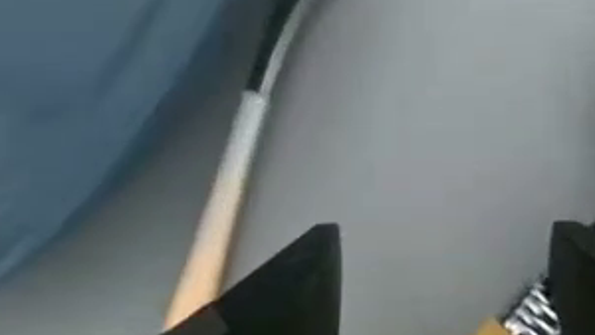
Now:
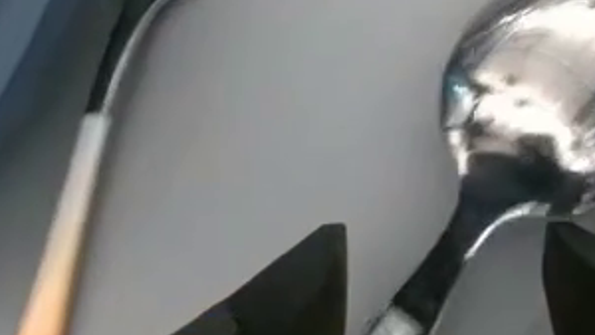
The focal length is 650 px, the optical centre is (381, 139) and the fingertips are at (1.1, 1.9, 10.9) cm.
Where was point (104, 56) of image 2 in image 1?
[264, 37]
